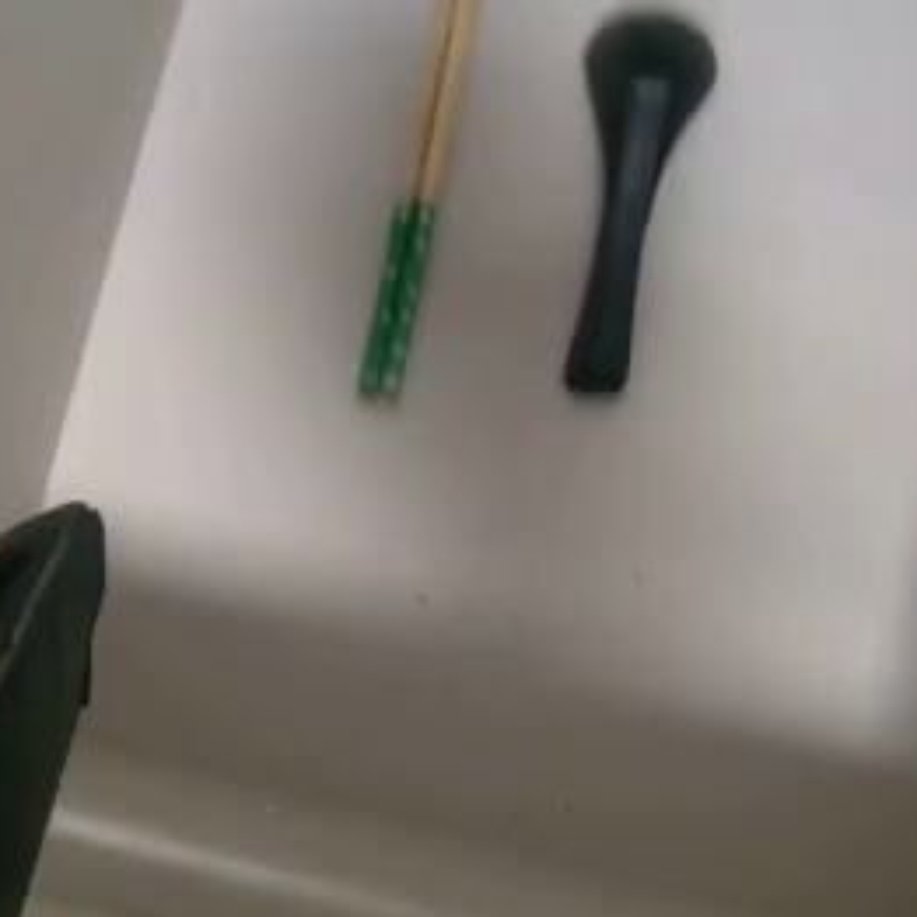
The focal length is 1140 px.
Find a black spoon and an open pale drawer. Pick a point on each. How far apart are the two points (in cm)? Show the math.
Black spoon: at (621, 204), depth ≈ 41.8 cm
Open pale drawer: at (813, 544), depth ≈ 41.5 cm
Offset in the image plane ≈ 14.3 cm
Depth offset = 41.8 − 41.5 = 0.3 cm
Total distance = √(offset in the image plane² + depth offset²) = √(14.3² + 0.3²) = 14.3 cm
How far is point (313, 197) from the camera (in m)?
0.432
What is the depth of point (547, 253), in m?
0.434
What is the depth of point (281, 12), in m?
0.436
